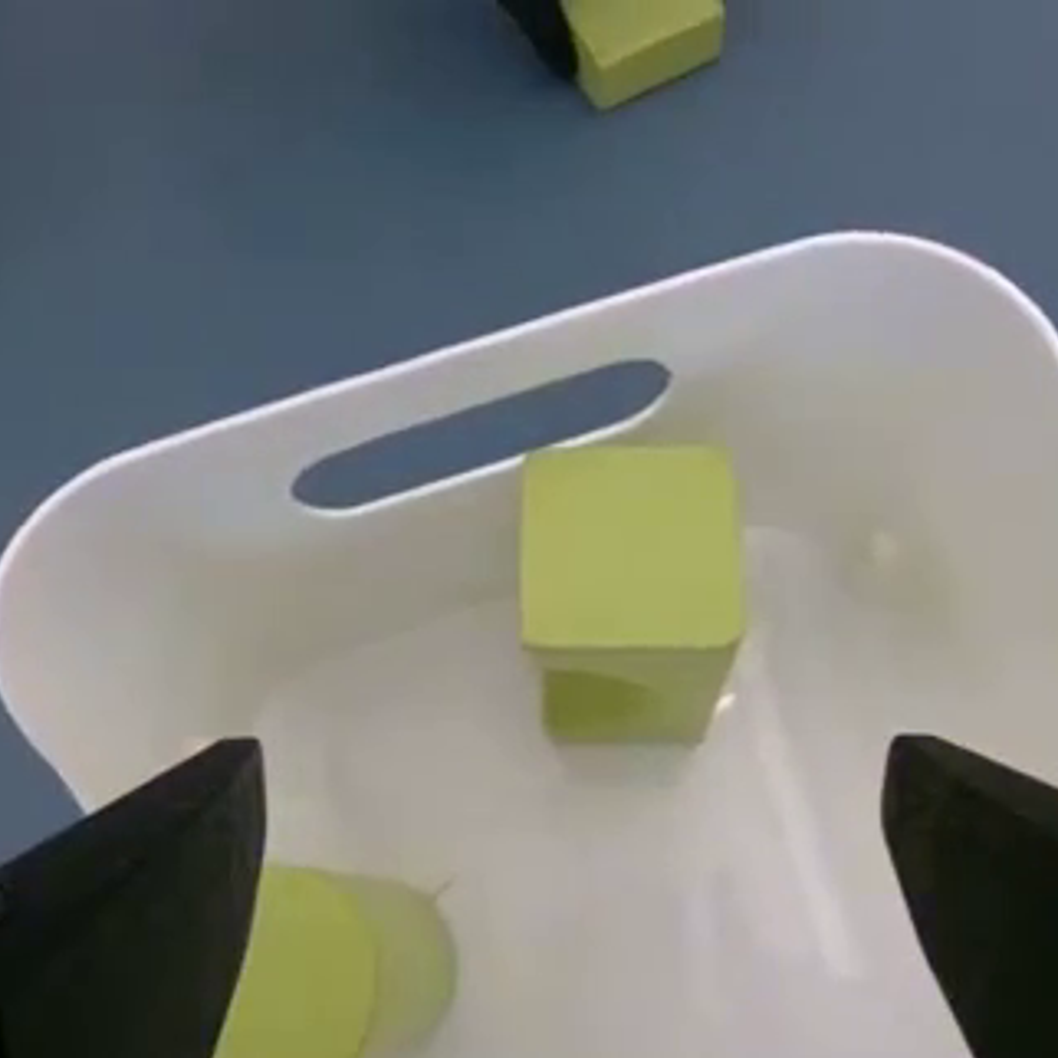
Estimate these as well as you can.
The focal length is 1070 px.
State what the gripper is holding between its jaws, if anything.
Nothing; the jaws are open
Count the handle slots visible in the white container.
One
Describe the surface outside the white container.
A plain blue-grey surface
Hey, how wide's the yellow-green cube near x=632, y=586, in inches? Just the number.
1.2
